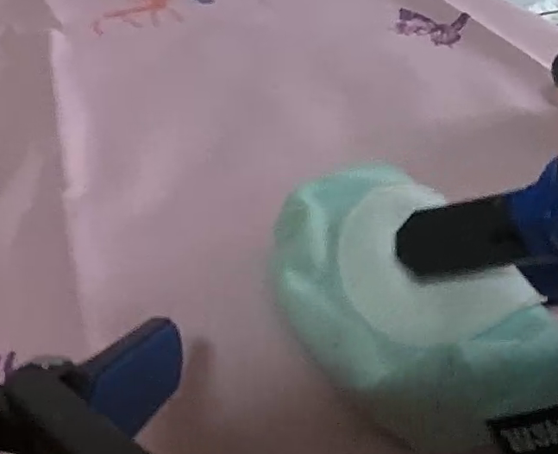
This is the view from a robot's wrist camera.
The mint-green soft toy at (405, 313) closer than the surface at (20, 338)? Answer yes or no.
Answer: yes
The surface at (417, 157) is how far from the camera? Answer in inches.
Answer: 10.0 in
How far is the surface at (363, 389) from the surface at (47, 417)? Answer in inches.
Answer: 3.5 in
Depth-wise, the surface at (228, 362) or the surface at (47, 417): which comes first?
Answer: the surface at (47, 417)
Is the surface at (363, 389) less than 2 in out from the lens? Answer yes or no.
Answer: no
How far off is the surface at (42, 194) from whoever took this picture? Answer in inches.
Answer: 9.2 in
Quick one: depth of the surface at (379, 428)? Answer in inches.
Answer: 6.2 in
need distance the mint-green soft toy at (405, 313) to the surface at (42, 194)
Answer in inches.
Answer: 5.8 in
